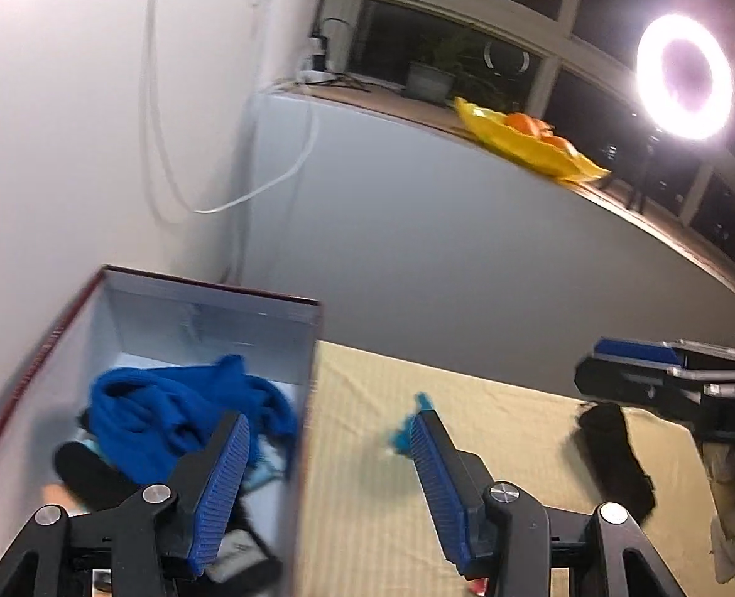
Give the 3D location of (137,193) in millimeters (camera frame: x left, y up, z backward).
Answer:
(200, 96, -288)

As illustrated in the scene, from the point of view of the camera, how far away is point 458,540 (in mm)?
69

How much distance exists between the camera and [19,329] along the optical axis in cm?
16.8

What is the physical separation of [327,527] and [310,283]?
48.5cm

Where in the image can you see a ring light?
[683,77]

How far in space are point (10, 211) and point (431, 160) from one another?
52.9 centimetres

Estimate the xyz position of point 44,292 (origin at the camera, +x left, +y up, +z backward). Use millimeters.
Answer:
(213, 7, -190)

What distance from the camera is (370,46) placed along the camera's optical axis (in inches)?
42.54

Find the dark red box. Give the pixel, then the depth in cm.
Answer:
[212, 292], 28.2 cm

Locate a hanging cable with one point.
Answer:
(246, 196)

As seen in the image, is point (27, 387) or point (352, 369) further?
point (352, 369)

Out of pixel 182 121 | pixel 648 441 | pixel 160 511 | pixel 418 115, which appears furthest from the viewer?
pixel 418 115

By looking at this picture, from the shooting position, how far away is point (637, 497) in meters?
0.308

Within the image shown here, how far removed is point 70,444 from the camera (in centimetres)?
17.8

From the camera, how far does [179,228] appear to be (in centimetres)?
40.1

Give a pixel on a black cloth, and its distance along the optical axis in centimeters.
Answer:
(614,460), 33.0 centimeters

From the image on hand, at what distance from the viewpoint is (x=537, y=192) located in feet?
1.842

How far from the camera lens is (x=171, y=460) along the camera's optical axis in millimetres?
185

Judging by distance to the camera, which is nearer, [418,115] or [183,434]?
[183,434]

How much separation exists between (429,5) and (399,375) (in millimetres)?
1181

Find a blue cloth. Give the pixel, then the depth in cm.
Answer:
(174, 410), 19.4 cm

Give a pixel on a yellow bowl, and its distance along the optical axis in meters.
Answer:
(526,145), 0.515 meters

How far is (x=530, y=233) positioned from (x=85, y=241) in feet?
2.016
